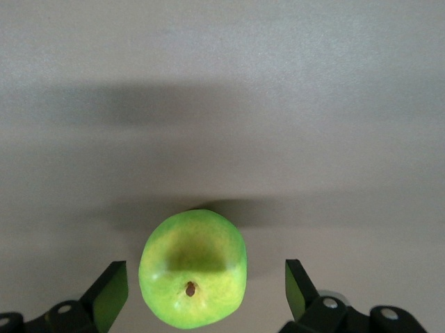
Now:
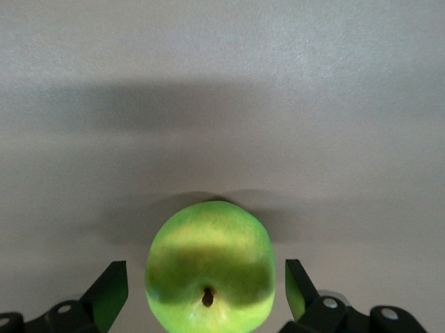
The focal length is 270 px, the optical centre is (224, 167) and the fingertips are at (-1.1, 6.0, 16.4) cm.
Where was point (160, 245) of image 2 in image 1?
[152, 246]
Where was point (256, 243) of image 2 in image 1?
[231, 245]
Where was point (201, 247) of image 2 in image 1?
[185, 248]
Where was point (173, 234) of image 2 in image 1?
[163, 237]
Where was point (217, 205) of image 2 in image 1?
[199, 214]
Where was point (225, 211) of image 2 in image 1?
[206, 218]
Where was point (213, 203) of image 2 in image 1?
[196, 212]
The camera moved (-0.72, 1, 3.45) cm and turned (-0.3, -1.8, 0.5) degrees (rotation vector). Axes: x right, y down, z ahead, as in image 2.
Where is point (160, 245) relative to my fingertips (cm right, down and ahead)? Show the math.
In image 1: (152, 246)
Lens distortion: small
With the camera's turn undone = (152, 246) rotated by (0.3, 1.8, -0.5) degrees = (162, 244)
Parallax in x = 162 - 160 = 2 px, too small to triangulate
Depth by eye ≈ 14.7 cm
Right of the camera = (x - centre x) · depth / focal length = (160 - 224) · 14.7 / 270 = -3.5 cm
Down from the camera = (y - centre y) · depth / focal length = (245 - 167) · 14.7 / 270 = 4.2 cm
From the fingertips = (right, down, depth) - fingertips = (-3.5, 4.2, 14.7) - (-1.1, 6.0, 16.4) = (-2.4, -1.8, -1.7) cm
Between the fingers? no
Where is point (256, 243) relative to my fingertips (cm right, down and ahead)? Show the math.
In image 1: (231, 245)
Lens distortion: small
With the camera's turn undone = (231, 245) rotated by (0.3, 1.8, -0.5) degrees = (240, 243)
Parallax in x = 240 - 256 = -16 px
Pixels from centre = 240 - 224 = 16 px
Depth = (focal length · move right - pixels from centre · move ahead) / parallax = (270 · (-0.72) - 16 · 3.45) / (-16) = (-194.4 - 55.2) / (-16) = -249.6 / (-16) = 15.6 cm
Right of the camera = (x - centre x) · depth / focal length = (256 - 224) · 15.6 / 270 = 1.8 cm
Down from the camera = (y - centre y) · depth / focal length = (243 - 167) · 15.6 / 270 = 4.4 cm
From the fingertips = (right, down, depth) - fingertips = (1.8, 4.4, 15.6) - (-1.1, 6.0, 16.4) = (2.9, -1.6, -0.8) cm
Between the fingers? maybe
